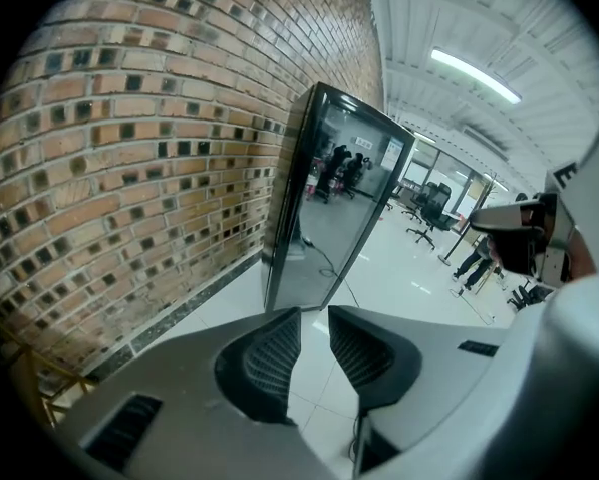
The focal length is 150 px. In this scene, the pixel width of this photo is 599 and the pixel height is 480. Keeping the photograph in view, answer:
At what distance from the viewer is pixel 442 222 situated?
220.7 cm

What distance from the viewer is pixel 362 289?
3.914ft

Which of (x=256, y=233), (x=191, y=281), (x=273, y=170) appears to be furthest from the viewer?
(x=256, y=233)

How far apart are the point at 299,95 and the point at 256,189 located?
1.875ft

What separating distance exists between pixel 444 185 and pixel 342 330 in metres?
3.640

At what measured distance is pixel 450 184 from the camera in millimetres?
3602

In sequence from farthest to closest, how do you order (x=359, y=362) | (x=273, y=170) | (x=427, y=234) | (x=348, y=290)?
1. (x=427, y=234)
2. (x=348, y=290)
3. (x=273, y=170)
4. (x=359, y=362)

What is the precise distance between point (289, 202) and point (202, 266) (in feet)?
1.900

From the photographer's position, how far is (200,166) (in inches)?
17.71

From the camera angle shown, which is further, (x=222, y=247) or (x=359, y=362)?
(x=222, y=247)

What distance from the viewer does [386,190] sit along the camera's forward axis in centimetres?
48.3

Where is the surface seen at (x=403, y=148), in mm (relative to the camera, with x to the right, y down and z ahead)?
(349, -307, 388)

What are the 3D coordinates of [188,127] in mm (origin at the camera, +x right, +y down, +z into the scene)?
(-348, -333, 334)

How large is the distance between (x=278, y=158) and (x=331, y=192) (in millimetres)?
510

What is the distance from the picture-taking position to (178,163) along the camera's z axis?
377 mm

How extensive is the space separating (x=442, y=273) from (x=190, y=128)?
2.989 meters

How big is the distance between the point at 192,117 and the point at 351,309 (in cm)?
59.8

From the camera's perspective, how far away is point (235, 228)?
79.3cm

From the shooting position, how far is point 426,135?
3257 mm

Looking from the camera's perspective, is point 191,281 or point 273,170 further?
point 273,170

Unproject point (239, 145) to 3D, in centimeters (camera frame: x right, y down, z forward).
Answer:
(-25.4, -38.3, 53.6)

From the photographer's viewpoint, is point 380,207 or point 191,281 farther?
point 191,281

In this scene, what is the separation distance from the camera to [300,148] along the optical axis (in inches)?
14.10
